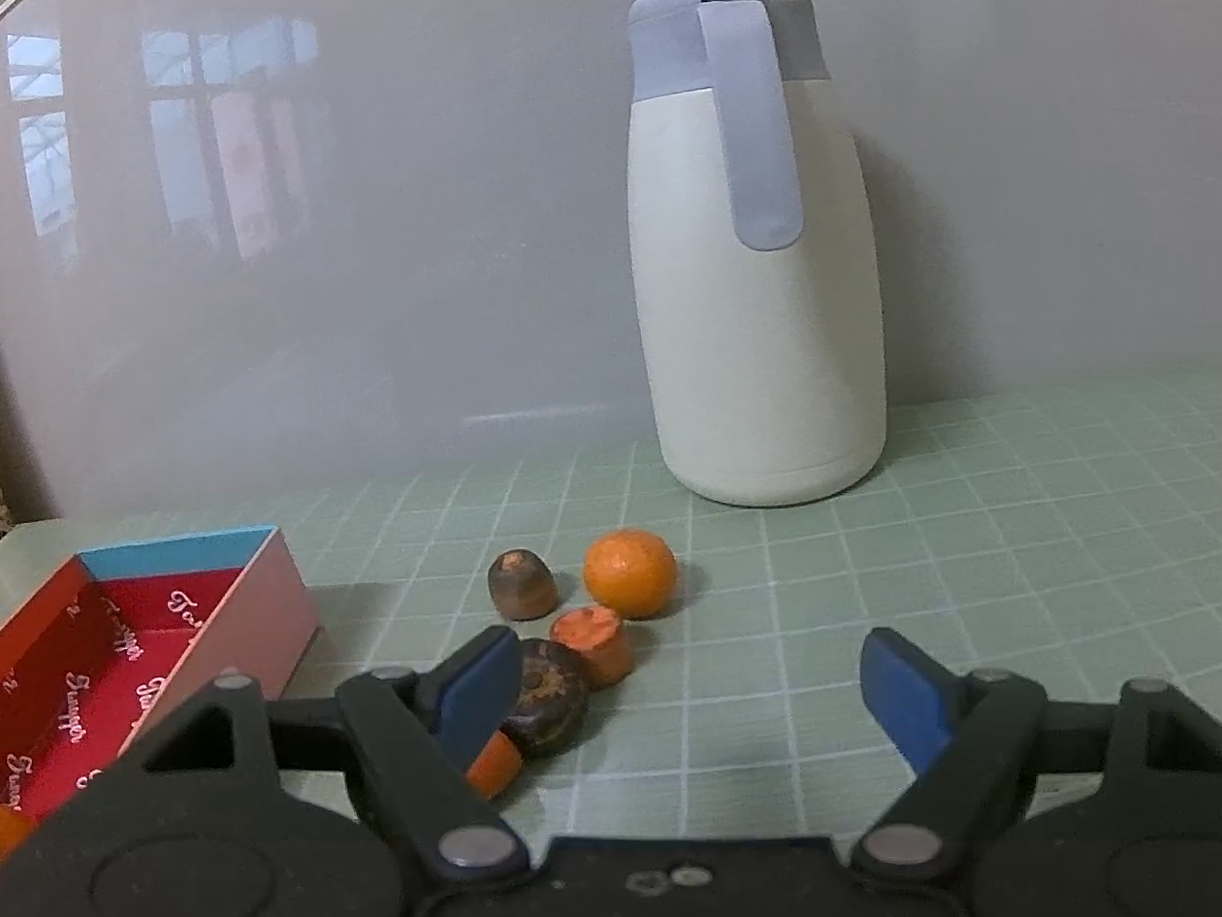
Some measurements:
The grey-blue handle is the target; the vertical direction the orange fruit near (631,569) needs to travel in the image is up.
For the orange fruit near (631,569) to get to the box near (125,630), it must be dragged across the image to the left.
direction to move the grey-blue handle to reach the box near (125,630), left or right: left
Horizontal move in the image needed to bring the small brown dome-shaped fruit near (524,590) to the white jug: right.
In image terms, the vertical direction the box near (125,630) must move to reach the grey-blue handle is up.
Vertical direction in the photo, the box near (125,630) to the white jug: up.
